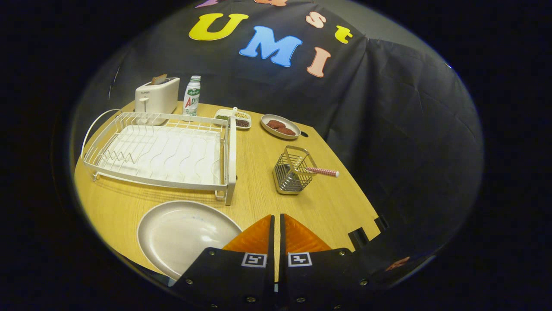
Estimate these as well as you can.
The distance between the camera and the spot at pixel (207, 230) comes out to 189mm.
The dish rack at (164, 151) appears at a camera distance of 272mm.
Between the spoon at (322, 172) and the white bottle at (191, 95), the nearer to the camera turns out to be the spoon.
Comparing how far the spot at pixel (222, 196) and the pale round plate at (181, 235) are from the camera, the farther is the spot at pixel (222, 196).
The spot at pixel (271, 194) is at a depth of 333mm.
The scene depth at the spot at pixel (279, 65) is 694mm.
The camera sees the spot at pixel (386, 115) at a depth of 715mm.
